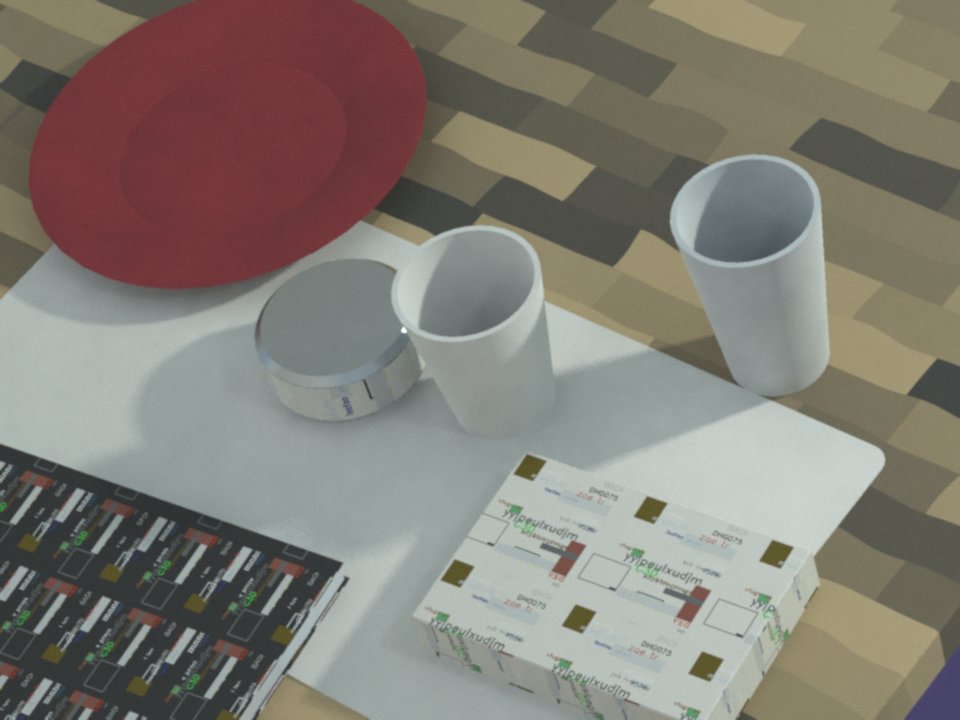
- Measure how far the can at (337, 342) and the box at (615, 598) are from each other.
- 0.22 metres.
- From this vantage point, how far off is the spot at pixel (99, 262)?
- 1.72 metres.
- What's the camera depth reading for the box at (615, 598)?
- 1.49 metres.
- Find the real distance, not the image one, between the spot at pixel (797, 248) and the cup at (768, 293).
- 0.03 metres.
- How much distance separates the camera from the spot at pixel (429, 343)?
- 1.54 metres.
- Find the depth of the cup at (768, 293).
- 1.51 metres.
